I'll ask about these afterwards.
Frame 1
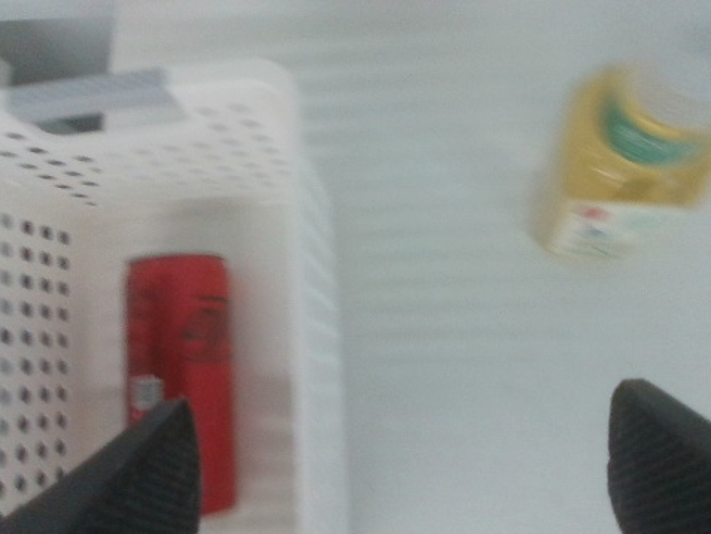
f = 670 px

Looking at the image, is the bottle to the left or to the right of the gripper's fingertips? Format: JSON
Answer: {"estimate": "right"}
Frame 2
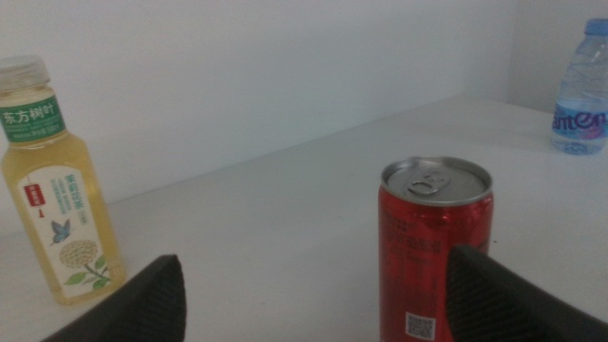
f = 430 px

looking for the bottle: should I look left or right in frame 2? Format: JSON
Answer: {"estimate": "left"}
